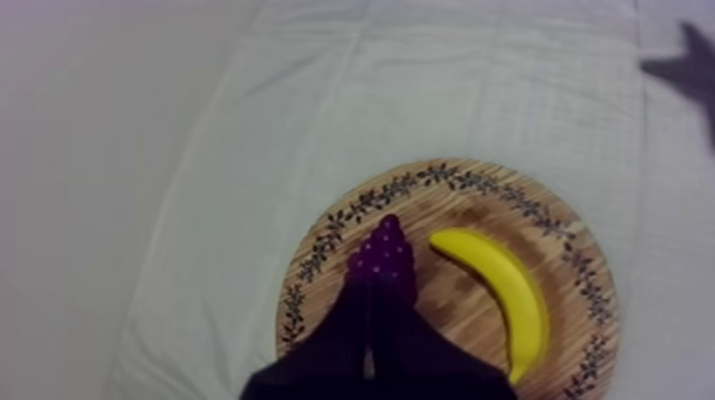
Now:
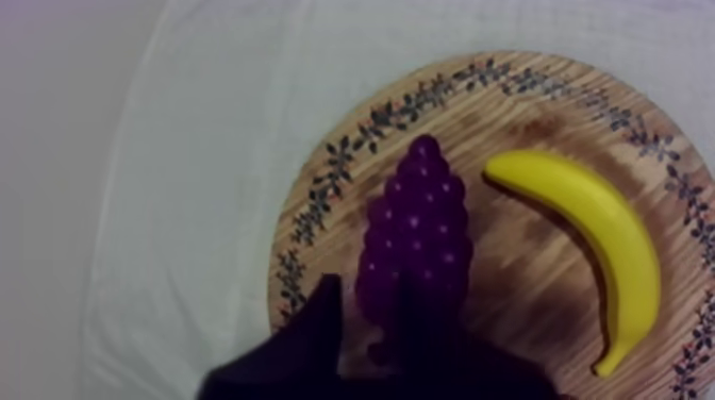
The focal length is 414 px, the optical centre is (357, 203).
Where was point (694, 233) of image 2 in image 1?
[583, 292]
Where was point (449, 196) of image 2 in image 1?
[401, 256]
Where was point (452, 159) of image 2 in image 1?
[411, 231]
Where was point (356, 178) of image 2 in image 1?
[345, 239]
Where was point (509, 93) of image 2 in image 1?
[453, 188]
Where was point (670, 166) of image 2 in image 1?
[567, 243]
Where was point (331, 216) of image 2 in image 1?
[326, 264]
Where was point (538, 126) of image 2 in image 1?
[471, 212]
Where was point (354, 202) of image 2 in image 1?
[342, 256]
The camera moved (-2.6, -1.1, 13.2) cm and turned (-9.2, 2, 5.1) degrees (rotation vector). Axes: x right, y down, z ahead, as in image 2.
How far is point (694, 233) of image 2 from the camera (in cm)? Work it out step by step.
Same point in image 1: (583, 292)
Lens distortion: too large to triangulate
Depth by eye ≈ 19.8 cm
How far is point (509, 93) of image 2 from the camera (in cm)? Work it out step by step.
Same point in image 1: (453, 188)
Lens distortion: too large to triangulate
Depth by eye ≈ 25.2 cm
